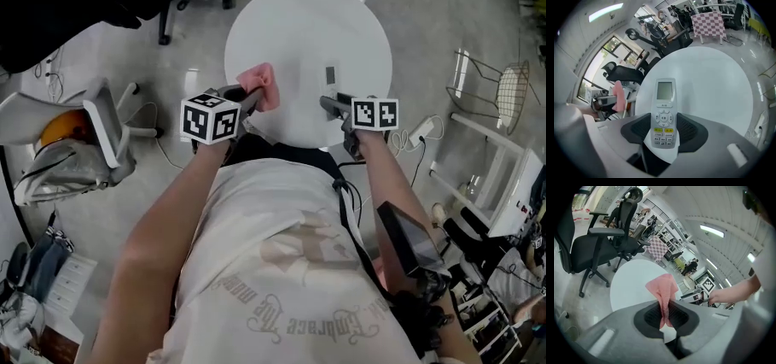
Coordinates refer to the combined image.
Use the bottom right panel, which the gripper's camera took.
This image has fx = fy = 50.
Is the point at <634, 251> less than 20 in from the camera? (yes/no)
no

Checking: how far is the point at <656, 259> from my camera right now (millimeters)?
~1855 mm

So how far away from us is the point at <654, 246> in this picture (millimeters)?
~1546 mm

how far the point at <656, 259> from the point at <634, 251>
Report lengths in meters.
~1.16 m

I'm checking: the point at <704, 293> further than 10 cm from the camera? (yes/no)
yes

